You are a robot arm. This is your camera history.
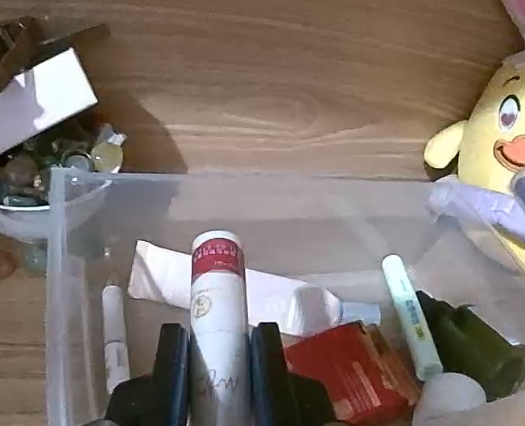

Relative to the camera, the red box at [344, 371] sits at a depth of 9 inches.
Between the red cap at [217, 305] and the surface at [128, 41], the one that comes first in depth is the red cap at [217, 305].
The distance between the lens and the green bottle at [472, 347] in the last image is 10 inches.
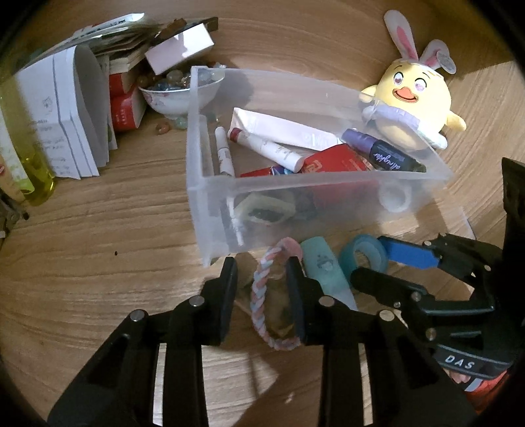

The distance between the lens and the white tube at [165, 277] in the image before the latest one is 11 inches.
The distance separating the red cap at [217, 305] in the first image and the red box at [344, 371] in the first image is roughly 5 inches.
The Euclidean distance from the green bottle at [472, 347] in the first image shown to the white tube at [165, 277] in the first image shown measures 7 inches.
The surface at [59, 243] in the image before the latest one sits 7 inches from the camera.
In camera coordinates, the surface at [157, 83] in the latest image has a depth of 6 inches.
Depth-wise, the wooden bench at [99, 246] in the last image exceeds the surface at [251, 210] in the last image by 1 inch.
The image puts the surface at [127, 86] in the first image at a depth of 13 inches.
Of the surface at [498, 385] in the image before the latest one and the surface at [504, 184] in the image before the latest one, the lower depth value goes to the surface at [498, 385] in the image before the latest one.
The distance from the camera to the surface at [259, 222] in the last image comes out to 4 inches.
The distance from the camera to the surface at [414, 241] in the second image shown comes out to 7 inches.
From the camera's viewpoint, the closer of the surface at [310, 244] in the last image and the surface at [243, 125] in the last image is the surface at [310, 244] in the last image.
